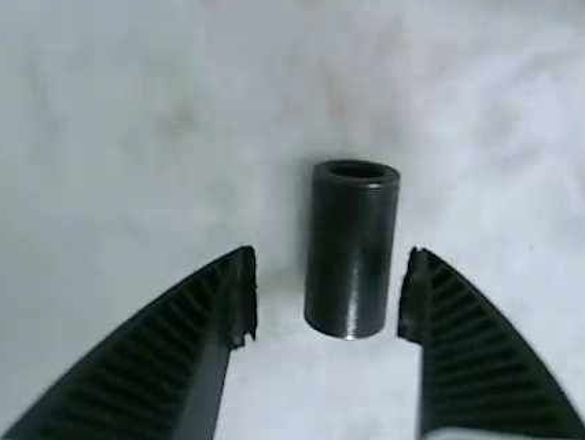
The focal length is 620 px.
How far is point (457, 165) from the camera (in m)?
0.135
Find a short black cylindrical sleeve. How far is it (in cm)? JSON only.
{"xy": [353, 249], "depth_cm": 12.0}
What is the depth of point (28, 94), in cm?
12.7
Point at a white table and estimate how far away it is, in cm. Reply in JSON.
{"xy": [50, 63], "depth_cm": 12.6}
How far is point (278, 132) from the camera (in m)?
0.132
